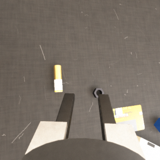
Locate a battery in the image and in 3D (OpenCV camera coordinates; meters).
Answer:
(58, 78), at (-0.040, -0.003, 0.213)

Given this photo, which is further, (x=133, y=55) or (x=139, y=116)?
(x=133, y=55)

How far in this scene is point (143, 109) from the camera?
0.261 m

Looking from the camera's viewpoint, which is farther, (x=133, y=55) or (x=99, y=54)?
(x=133, y=55)

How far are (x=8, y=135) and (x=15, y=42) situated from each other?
6.42 inches

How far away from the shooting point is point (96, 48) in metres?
0.256

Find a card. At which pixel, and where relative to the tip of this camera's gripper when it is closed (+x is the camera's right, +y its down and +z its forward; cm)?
[130, 116], offset (10.2, 6.0, 9.8)

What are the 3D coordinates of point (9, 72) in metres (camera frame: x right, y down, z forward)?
(-0.124, -0.014, 0.209)

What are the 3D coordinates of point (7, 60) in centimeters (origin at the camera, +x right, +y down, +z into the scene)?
(-13.0, -3.5, 21.1)

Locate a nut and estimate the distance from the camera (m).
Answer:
(99, 90), 0.238 m

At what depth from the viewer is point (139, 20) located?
0.298 meters

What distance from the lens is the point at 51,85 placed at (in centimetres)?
22.2

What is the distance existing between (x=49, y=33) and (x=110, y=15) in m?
0.156

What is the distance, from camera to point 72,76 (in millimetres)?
234

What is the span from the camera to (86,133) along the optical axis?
0.224 metres

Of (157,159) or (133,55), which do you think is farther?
(133,55)

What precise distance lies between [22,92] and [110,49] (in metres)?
0.202

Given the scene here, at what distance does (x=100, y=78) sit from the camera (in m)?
0.248

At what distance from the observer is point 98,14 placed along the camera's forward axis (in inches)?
10.66

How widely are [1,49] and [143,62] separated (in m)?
0.306
